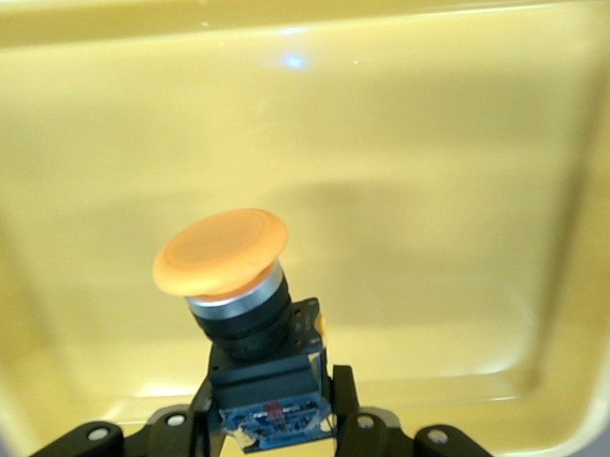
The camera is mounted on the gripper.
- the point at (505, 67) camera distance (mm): 173
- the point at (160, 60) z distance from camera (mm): 173
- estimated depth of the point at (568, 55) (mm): 171
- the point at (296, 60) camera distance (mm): 173
